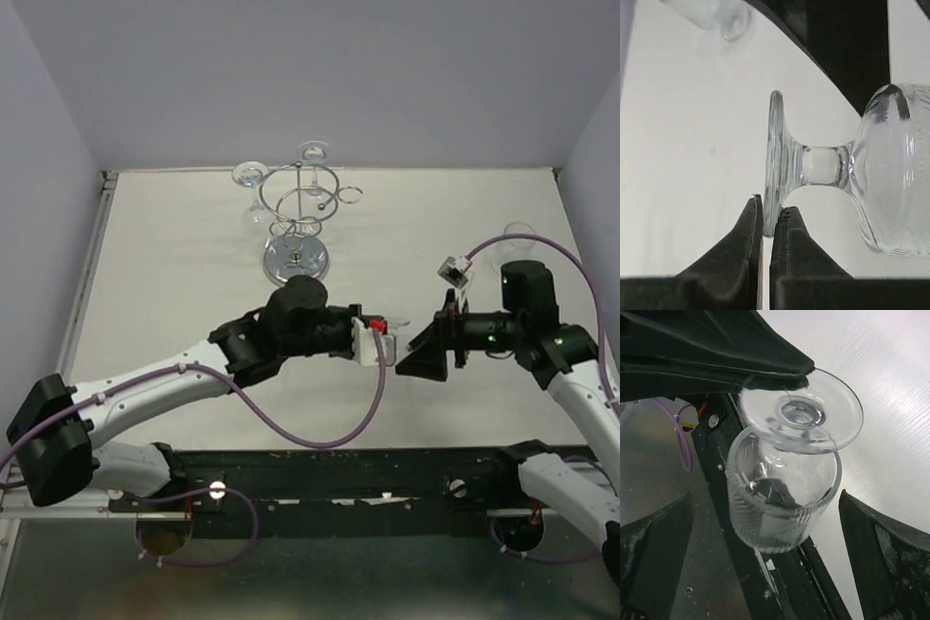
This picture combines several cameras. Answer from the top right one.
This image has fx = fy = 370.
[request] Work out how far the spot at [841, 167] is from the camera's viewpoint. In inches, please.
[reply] 5.6 inches.
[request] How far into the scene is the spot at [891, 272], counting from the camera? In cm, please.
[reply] 32.5 centimeters.
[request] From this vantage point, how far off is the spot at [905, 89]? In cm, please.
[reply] 13.0 centimeters.
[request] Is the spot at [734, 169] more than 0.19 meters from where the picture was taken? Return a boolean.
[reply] True
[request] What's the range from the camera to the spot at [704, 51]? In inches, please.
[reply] 23.2 inches.
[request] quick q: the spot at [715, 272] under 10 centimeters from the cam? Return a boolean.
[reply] True
